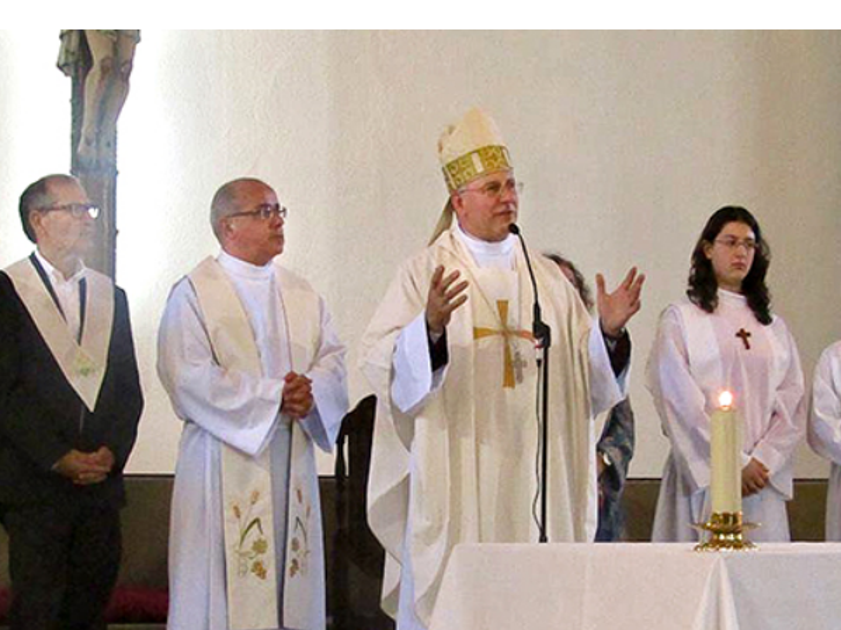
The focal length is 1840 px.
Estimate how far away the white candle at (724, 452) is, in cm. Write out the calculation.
Edge pixels: (726, 390), (726, 514)
True size ≈ 22.0 cm
Size in the image = 514 - 390 = 124 px
Distance from the camera = focal length * true size / size in the image = 1840 * 22.0 / 124 = 326.5 cm
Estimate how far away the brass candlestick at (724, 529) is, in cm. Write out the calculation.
Edge pixels: (697, 527), (753, 525)
True size ≈ 9.7 cm
Size in the image = sqrt((753 - 697)^2 + (527 - 525)^2) = 56 px
Distance from the camera = focal length * true size / size in the image = 1840 * 9.7 / 56 = 318.7 cm
